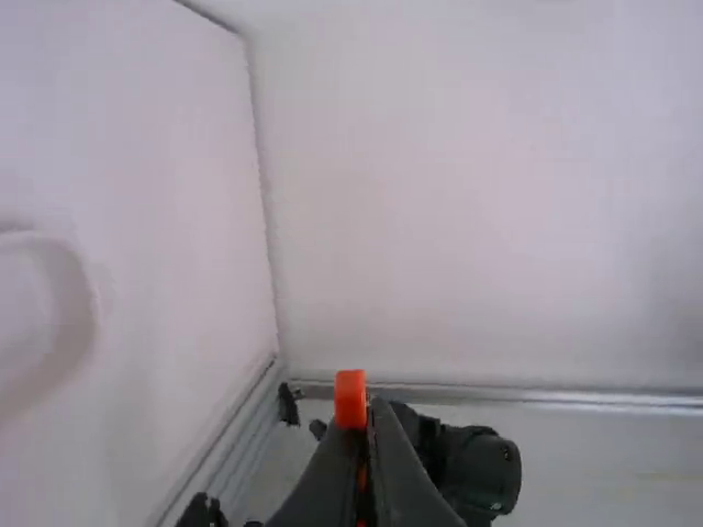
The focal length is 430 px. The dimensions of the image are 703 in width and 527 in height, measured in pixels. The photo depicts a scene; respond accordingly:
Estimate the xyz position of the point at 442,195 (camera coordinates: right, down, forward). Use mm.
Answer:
(171, -151, 906)

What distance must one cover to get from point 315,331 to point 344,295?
0.114 m

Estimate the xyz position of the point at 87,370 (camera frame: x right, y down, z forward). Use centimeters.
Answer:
(-26.1, 9.8, 40.5)

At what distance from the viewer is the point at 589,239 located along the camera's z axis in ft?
2.901

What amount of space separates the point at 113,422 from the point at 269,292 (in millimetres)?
517

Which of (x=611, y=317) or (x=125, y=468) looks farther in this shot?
(x=611, y=317)

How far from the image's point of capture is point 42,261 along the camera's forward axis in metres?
0.390

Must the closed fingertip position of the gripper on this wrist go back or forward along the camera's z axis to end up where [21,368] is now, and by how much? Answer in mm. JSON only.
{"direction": "forward", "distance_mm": 282}

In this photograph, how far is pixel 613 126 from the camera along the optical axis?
2.691 feet

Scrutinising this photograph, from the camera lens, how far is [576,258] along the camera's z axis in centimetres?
89.8

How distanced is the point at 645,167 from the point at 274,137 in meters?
0.755

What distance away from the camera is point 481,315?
0.963 metres

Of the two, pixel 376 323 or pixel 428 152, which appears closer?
pixel 428 152

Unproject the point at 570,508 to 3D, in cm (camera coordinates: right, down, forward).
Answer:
(51.7, 59.5, 104.6)

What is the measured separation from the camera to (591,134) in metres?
0.830

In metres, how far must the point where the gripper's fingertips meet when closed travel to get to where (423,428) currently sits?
0.284

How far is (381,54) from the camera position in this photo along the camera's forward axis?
2.786ft

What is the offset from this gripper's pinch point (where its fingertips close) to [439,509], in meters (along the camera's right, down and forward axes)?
(0.010, -0.003, -0.040)

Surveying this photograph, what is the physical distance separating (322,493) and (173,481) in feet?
2.180

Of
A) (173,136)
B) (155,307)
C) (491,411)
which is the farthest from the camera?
(491,411)

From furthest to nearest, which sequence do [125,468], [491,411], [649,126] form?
[491,411], [649,126], [125,468]

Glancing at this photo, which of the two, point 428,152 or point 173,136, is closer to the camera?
point 173,136

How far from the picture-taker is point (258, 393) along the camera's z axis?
2.777ft

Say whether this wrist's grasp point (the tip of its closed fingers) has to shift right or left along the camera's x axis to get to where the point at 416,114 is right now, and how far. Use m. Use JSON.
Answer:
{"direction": "right", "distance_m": 0.113}

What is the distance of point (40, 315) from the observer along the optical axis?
1.301 feet

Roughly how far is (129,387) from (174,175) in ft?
0.973

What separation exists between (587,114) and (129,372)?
0.889 meters
